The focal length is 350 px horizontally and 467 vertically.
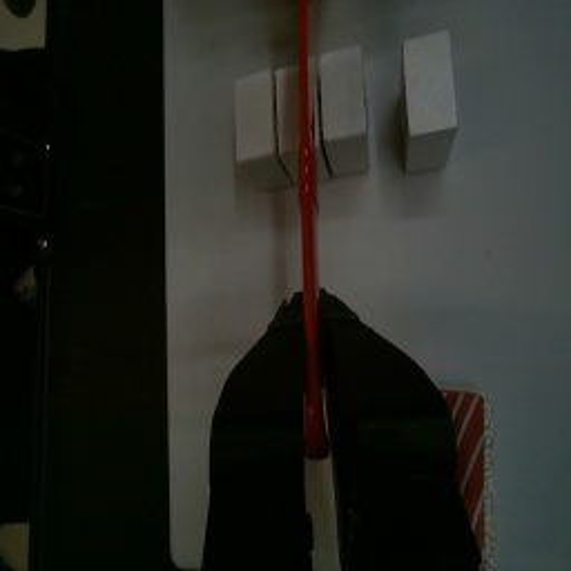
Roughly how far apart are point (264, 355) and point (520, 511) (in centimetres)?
15.7

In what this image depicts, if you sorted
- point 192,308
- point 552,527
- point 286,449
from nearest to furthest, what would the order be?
point 286,449 < point 552,527 < point 192,308

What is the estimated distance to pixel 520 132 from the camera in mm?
192

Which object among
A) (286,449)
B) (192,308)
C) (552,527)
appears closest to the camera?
(286,449)

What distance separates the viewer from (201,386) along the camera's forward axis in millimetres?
220

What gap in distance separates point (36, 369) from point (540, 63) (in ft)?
1.176

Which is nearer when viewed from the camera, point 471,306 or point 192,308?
point 471,306

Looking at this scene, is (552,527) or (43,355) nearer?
(552,527)

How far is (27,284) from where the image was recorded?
0.264 m

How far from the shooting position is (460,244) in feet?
0.633

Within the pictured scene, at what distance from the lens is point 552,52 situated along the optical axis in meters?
0.193

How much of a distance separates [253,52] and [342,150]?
10.0cm

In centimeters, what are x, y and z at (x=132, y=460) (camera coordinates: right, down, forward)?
(-10.0, 8.6, 22.6)

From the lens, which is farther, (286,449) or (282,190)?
(282,190)

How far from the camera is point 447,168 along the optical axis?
19.9 cm

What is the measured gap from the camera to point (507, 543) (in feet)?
0.563

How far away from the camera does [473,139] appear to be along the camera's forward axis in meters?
0.198

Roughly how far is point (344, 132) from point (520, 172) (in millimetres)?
100

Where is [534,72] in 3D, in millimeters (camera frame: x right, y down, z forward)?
(138, -89, 194)

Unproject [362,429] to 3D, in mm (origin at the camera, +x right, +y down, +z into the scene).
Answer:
(16, 23, 73)

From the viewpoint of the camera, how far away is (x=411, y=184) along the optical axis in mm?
203

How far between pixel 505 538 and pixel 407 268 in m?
0.112

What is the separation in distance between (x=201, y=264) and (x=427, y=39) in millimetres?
160
